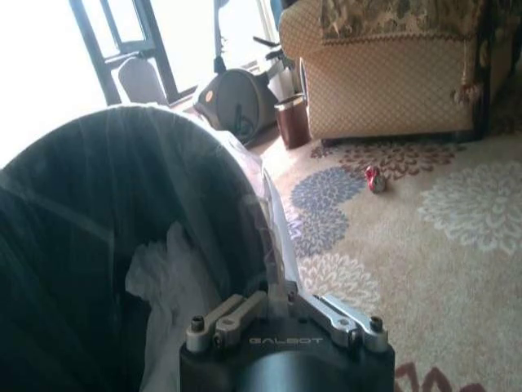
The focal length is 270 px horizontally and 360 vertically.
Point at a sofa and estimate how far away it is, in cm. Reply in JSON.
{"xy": [391, 73], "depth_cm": 123.7}
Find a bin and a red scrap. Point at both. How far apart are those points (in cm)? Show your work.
Bin: at (114, 220), depth ~ 21.6 cm
Red scrap: at (374, 178), depth ~ 106.4 cm
Difference in the image plane ~ 57.8 cm
Depth difference = 106.4 - 21.6 = 84.8 cm
Total distance = sqrt(difference in the image plane**2 + depth difference**2) = sqrt(57.8**2 + 84.8**2) = 102.6 cm
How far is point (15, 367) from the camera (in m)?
0.18
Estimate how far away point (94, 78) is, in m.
2.50
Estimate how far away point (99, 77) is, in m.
2.50
